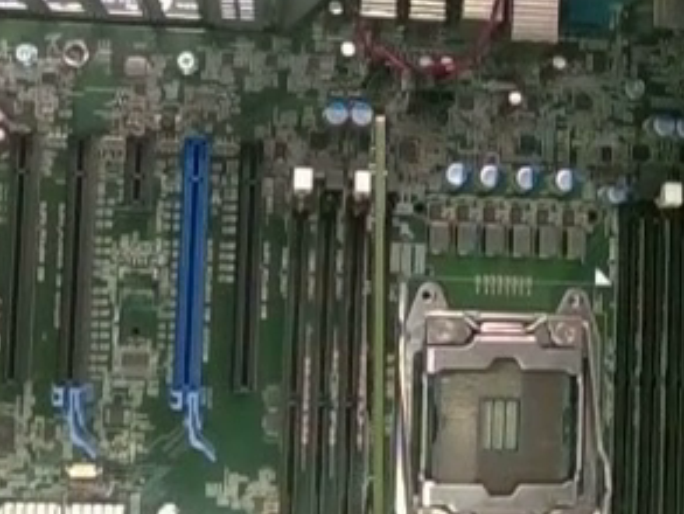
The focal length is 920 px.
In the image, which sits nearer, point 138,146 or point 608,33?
point 138,146

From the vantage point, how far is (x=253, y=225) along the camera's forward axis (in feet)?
1.104

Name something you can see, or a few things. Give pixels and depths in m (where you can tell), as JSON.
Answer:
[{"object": "ram", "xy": [381, 360]}, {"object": "socket", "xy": [503, 421], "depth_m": 0.342}]

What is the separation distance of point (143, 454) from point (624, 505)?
18.0 centimetres

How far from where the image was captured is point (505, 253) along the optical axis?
1.139ft

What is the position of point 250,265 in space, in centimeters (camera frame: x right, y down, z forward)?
(-3.3, 0.3, 33.6)

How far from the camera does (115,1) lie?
0.313 m

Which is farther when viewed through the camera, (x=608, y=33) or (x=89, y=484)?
(x=608, y=33)

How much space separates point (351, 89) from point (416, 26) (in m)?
0.034

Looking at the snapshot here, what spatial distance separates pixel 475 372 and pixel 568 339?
0.123ft

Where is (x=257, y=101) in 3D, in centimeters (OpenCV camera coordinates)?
(-3.1, -5.8, 34.2)

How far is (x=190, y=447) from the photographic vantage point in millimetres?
334

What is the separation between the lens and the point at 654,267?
351 mm

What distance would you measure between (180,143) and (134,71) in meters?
0.032

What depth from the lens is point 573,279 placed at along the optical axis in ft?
1.147

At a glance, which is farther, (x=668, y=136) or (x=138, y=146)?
(x=668, y=136)

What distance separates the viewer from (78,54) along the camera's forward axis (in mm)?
336

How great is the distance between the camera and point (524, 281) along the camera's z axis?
1.140ft
